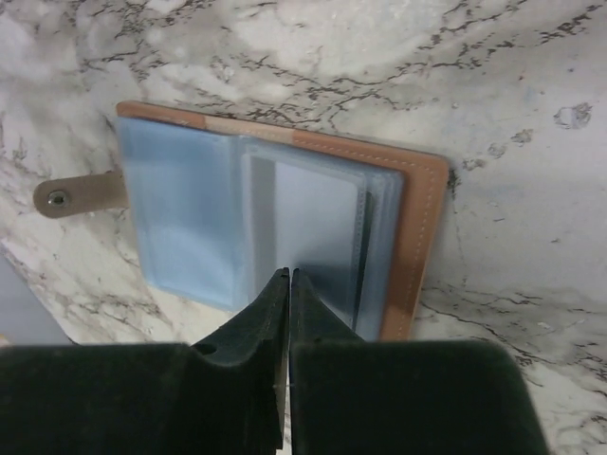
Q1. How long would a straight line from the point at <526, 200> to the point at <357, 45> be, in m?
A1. 0.072 m.

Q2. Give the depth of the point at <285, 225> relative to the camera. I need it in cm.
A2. 14.7 cm.

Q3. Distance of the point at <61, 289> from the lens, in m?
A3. 0.339 m.

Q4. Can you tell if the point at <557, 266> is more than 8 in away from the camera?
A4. No.

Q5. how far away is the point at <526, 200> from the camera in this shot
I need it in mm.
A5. 112 mm.

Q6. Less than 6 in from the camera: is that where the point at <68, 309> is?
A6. No.

